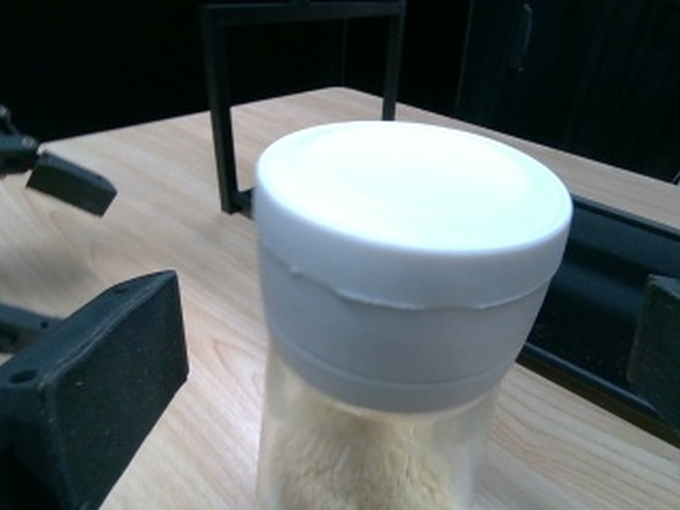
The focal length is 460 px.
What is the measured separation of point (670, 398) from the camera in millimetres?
79

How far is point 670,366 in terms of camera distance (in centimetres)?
7.9

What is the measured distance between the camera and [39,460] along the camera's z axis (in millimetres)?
60

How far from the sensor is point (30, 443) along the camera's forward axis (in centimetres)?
5.9
